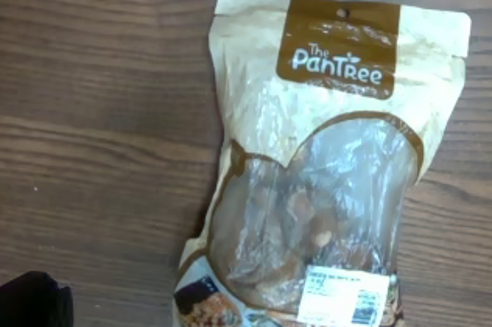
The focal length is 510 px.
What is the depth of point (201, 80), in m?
0.323
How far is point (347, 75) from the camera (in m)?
0.297
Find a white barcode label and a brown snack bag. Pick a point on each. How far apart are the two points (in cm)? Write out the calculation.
White barcode label: at (344, 295), depth ≈ 29.5 cm
Brown snack bag: at (341, 70), depth ≈ 29.8 cm
Gap across the image ≈ 13.1 cm
Depth gap = 29.8 − 29.5 = 0.3 cm
Distance = √(gap across the image² + depth gap²) = √(13.1² + 0.3²) = 13.1 cm
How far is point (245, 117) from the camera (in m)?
0.293
